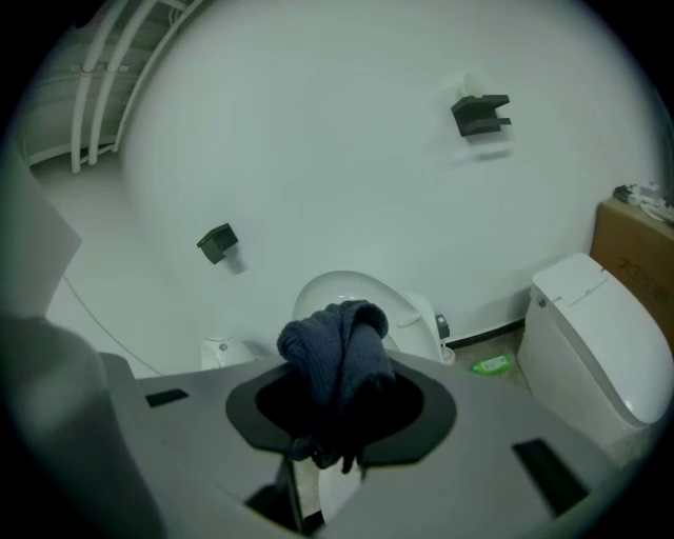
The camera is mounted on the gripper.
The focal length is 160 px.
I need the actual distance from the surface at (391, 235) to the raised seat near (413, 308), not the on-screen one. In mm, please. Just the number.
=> 333
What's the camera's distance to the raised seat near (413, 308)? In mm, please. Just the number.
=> 281
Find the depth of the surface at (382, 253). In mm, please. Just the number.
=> 583
